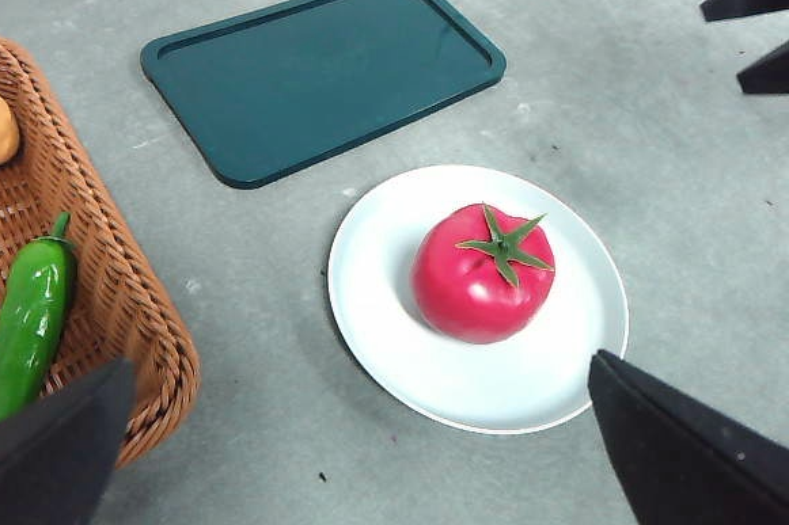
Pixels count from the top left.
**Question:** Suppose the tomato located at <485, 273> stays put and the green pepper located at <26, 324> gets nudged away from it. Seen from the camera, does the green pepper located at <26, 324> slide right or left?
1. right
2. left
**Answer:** 2

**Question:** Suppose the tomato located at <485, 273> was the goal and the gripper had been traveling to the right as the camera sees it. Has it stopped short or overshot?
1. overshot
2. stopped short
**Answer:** 2

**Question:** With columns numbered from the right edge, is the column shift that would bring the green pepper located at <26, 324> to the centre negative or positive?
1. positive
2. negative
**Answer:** 2

